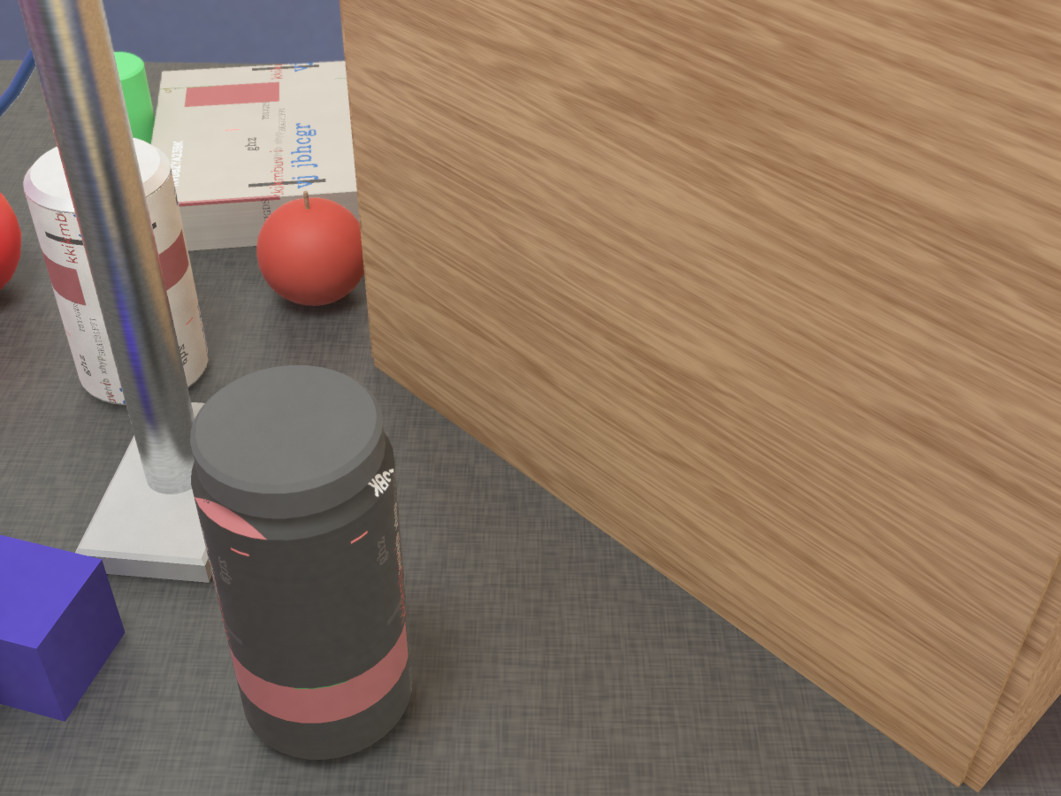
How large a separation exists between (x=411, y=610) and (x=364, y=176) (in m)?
0.20

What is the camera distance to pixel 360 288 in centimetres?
71.1

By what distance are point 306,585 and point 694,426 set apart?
167mm

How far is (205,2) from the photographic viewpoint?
9.737 feet

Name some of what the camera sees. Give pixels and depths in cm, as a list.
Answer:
- jar [306,556]: 39.7 cm

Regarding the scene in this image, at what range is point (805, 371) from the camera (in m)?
0.43

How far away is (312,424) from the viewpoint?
0.40m

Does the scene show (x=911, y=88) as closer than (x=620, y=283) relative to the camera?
Yes

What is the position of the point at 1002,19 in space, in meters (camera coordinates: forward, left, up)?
(0.320, -0.122, 0.097)

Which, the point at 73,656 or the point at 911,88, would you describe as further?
the point at 73,656

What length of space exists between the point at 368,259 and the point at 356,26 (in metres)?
0.12

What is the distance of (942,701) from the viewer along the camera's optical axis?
17.96 inches

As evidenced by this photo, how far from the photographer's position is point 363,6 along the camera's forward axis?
51.8 centimetres

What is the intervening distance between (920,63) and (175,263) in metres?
0.38

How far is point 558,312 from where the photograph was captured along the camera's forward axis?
518mm

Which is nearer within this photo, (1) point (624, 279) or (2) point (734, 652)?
(1) point (624, 279)

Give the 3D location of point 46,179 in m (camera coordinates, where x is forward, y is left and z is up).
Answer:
(0.565, 0.220, 0.100)

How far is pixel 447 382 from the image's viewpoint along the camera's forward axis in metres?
0.61
